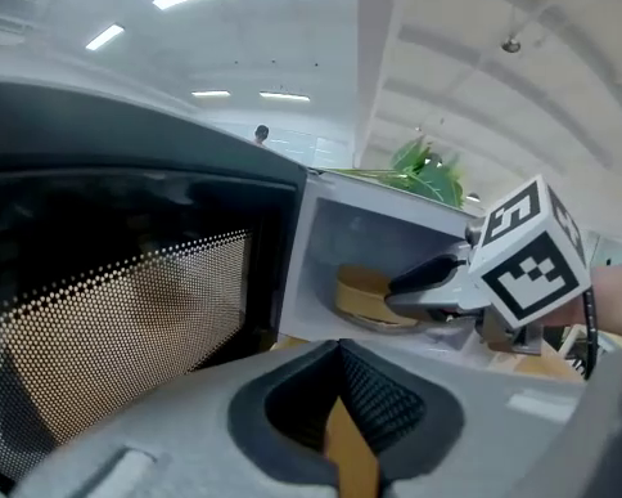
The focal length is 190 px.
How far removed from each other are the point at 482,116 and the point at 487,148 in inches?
55.70

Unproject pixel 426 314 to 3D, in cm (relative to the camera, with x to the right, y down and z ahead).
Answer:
(11.5, 6.8, 17.0)

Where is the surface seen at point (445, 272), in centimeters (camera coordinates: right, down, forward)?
(14.9, 2.7, 18.5)

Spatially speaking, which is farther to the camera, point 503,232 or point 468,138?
point 468,138

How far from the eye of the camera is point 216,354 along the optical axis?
15.9 cm

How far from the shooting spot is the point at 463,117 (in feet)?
9.604

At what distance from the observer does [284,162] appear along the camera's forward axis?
0.487 ft

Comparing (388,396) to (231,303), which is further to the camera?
(231,303)

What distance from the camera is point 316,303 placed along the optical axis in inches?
12.24

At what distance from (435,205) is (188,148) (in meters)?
0.226

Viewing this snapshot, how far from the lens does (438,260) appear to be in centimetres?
18.7

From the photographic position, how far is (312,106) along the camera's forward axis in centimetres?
423.4

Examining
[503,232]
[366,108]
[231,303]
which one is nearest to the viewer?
[503,232]

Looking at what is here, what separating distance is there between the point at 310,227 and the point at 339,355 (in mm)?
168

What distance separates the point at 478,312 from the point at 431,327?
0.187m

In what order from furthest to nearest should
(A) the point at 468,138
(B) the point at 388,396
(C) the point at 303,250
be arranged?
(A) the point at 468,138, (C) the point at 303,250, (B) the point at 388,396

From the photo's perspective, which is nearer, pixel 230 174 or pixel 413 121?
pixel 230 174

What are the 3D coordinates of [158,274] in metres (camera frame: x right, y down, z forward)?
(-0.082, 0.014, 0.092)

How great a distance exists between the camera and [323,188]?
0.699ft

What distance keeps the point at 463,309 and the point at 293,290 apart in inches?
7.63

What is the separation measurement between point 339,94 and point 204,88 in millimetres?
3569

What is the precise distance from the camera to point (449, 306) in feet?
0.462

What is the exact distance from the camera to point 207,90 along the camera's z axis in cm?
411.6
